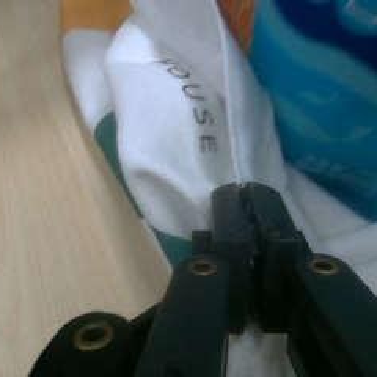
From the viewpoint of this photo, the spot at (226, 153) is one hundred twenty-eight millimetres away.
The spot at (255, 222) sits eighty-eight millimetres from the camera.
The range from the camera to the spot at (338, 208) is one hundred sixty-two millimetres.
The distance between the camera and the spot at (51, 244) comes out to one hundred sixty-two millimetres.
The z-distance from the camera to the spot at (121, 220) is one hundred sixty-six millimetres.
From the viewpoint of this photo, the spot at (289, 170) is one hundred sixty-seven millimetres away.
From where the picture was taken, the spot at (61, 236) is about one hundred sixty-three millimetres away.
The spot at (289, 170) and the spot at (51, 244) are one hundred nineteen millimetres apart.
